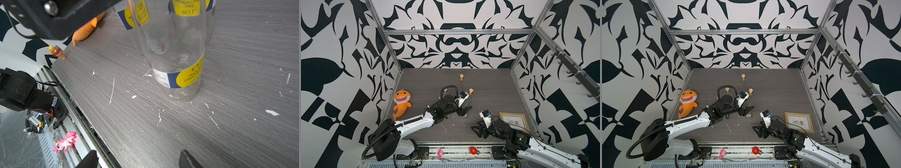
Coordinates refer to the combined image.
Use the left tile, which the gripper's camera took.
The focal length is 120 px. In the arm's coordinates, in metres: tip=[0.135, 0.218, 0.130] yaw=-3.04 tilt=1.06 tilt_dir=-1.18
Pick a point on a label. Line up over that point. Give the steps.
Label: pixel (184, 76)
Spot straight below the gripper: (174, 158)
Error right in the image ≈ 0.042 m
Error up in the image ≈ 0.083 m
Image right, in the arm's axes = (cos(yaw), sin(yaw)) = (cos(-3.04), sin(-3.04)) = (-0.995, -0.101)
Image up, in the arm's axes = (-sin(yaw), cos(yaw)) = (0.101, -0.995)
Move = error right × image right + error up × image up = 0.042 × (-0.995, -0.101) + 0.083 × (0.101, -0.995) = (-0.033, -0.087) m
New position = tip + move = (0.135, 0.218) + (-0.033, -0.087) = (0.102, 0.131) m
Distance to move = √((-0.033)² + (-0.087)²) = 0.093 m
Lined up to begin with (within 0.02 m)? 0.093 ≥ 0.02, so no
